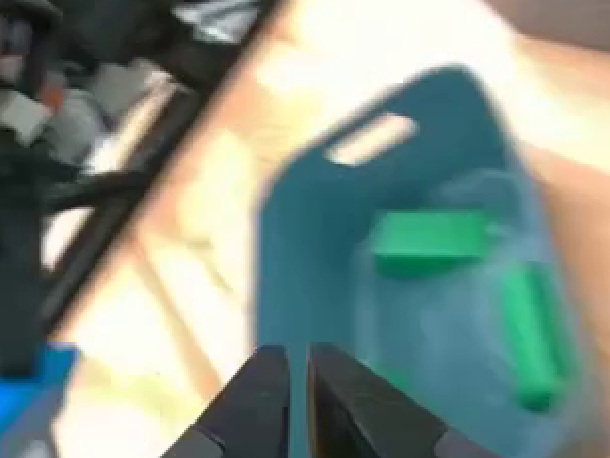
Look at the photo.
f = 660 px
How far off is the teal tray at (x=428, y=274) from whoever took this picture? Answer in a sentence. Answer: The range from the camera to the teal tray at (x=428, y=274) is 36.9 cm.
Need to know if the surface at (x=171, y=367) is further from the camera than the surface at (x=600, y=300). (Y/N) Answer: Y
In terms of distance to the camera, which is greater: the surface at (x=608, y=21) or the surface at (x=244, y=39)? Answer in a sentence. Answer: From the camera's viewpoint, the farther of the surface at (x=608, y=21) and the surface at (x=244, y=39) is the surface at (x=244, y=39).
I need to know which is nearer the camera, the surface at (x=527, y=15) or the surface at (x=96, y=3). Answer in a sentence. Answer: Between the surface at (x=527, y=15) and the surface at (x=96, y=3), the one more in the foreground is the surface at (x=527, y=15).
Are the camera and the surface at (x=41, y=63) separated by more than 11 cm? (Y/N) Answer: Y
